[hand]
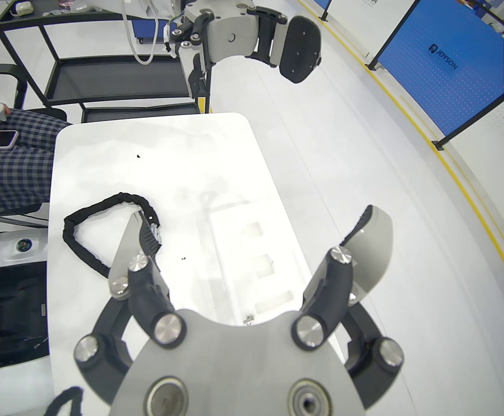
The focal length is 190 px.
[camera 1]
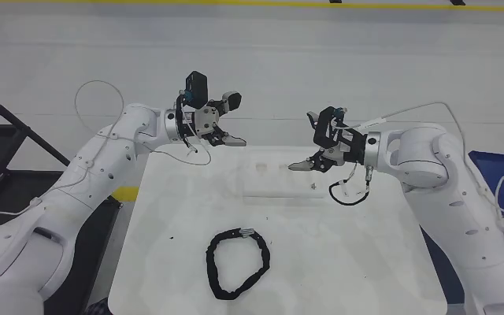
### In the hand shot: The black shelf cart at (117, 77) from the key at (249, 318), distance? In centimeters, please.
127.3 centimeters.

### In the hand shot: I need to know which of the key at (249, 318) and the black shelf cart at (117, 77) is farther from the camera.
The black shelf cart.

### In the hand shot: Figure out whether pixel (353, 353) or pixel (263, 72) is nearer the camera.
Pixel (353, 353).

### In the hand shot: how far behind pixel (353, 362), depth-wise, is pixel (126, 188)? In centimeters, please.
42.5 centimeters.

